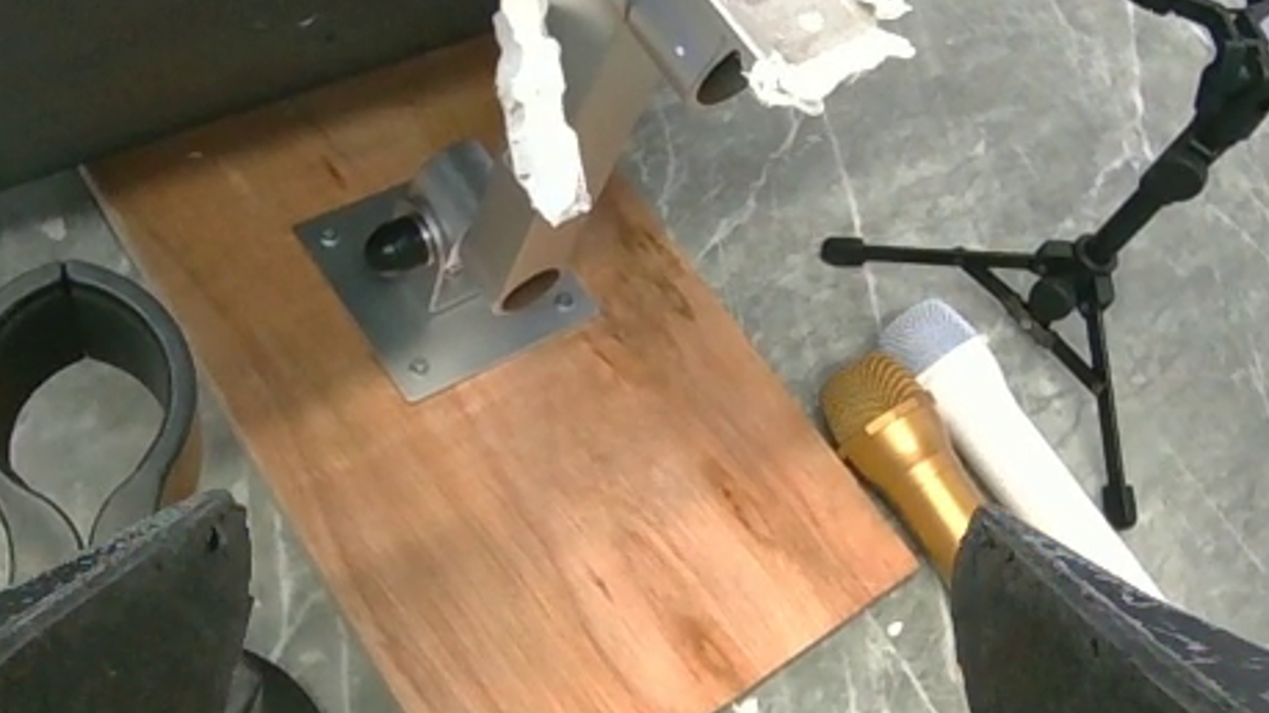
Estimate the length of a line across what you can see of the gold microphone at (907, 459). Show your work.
Actual size ≈ 4.0 cm
Edge pixels: (875, 486), (946, 428)
Apparent size = √((946 − 875)² + (486 − 428)²) = 92 px
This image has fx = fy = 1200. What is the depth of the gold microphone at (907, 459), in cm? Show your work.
Distance = focal length × actual size / apparent size = 1200 × 4.0 / 92 = 52.2 cm
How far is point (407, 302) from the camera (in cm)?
51.4
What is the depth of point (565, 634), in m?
0.46
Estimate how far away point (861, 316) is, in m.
0.60
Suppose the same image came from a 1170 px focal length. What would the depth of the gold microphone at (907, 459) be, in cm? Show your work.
Distance = focal length × actual size / apparent size = 1170 × 4.0 / 92 = 50.9 cm
